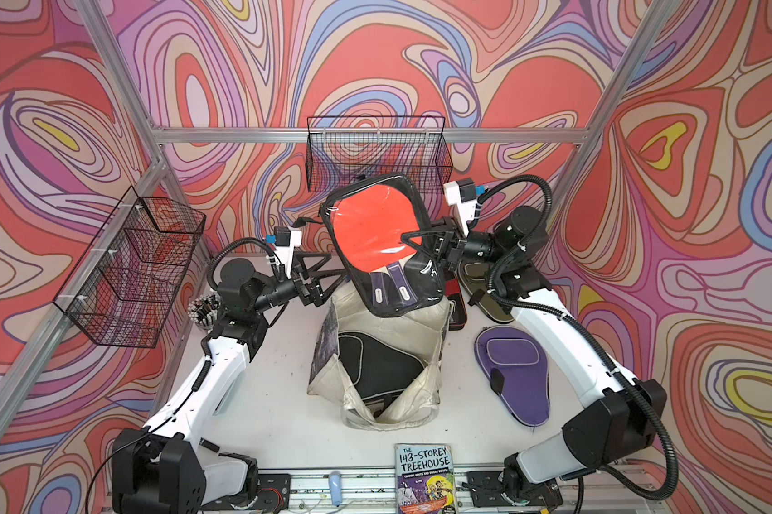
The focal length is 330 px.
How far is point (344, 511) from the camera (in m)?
0.72
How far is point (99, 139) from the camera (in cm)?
73.8
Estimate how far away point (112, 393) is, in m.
0.77
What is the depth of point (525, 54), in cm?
78.8
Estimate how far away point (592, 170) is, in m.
0.93
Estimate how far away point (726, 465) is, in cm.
59.4
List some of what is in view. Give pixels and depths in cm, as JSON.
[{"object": "purple paddle case", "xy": [514, 365], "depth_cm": 91.8}, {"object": "treehouse paperback book", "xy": [426, 511], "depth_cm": 70.4}, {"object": "small blue white device", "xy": [335, 477], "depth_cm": 73.3}]
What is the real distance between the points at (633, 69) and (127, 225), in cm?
123.0
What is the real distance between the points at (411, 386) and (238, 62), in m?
0.85
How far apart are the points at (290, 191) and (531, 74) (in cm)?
71.6
